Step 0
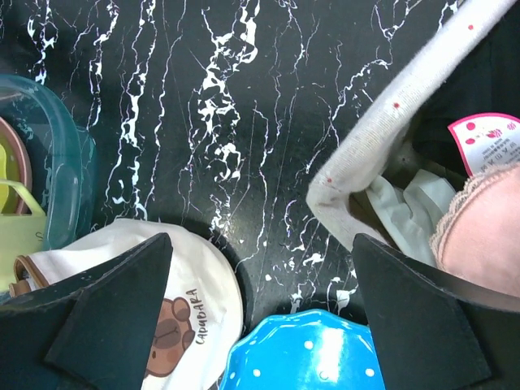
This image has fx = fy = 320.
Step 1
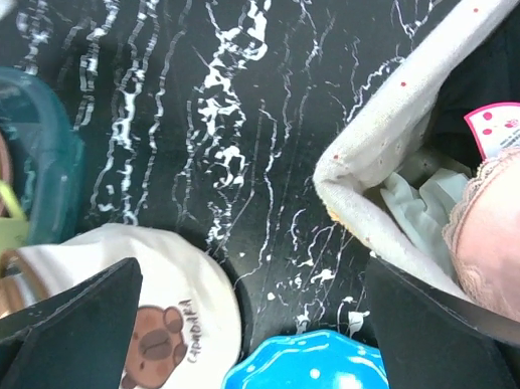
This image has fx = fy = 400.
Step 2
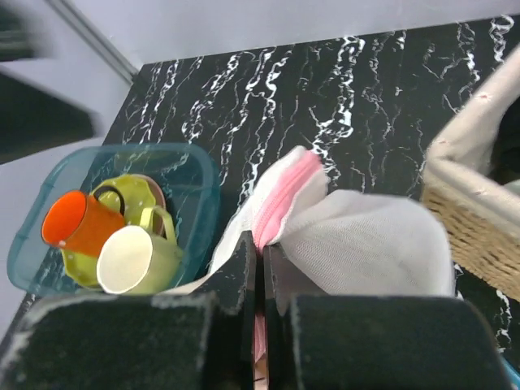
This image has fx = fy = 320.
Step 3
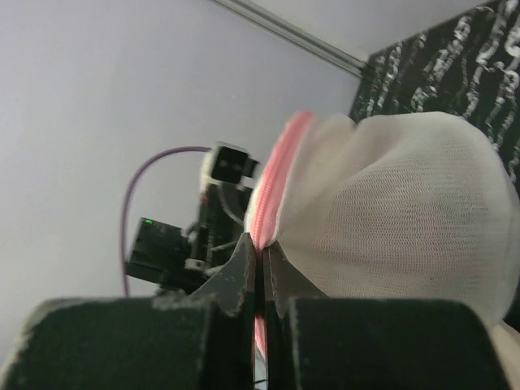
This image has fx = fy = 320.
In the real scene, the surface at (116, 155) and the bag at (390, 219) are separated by 68.5 centimeters, point to point.
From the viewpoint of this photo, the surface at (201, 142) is 75.3 centimeters away.
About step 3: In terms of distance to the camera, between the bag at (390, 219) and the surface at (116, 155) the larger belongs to the surface at (116, 155).
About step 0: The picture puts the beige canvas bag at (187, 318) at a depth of 28.3 centimeters.
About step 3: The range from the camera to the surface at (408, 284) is 14.5 centimeters.
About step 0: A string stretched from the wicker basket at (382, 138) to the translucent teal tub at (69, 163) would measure 29.4 centimeters.
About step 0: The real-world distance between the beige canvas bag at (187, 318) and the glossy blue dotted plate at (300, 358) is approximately 12.6 centimeters.
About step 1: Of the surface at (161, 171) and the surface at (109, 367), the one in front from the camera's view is the surface at (109, 367).
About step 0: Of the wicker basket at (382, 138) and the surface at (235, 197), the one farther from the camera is the surface at (235, 197).
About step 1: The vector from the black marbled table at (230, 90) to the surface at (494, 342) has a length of 37.5 centimeters.
